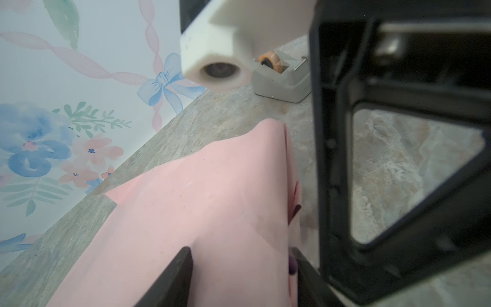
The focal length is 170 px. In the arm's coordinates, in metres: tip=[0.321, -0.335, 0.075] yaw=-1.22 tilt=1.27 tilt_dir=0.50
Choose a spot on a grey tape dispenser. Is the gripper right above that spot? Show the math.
Grey tape dispenser: pixel (281, 80)
Where the gripper would land: (242, 253)
Gap right in the picture ≈ 0.049 m
Gap up in the picture ≈ 0.223 m
Picture right, in the arm's axes = (cos(yaw), sin(yaw)) = (cos(-1.22), sin(-1.22)) = (0.344, -0.939)
Picture up, in the arm's axes = (-sin(yaw), cos(yaw)) = (0.939, 0.344)
Move = gap right × picture right + gap up × picture up = 0.049 × (0.344, -0.939) + 0.223 × (0.939, 0.344) = (0.226, 0.031) m
Goal = tip + move = (0.321, -0.335) + (0.226, 0.031) = (0.547, -0.304) m
Distance to move = √(0.226² + 0.031²) = 0.228 m
Lined up (within 0.02 m)? 0.228 ≥ 0.02, so no
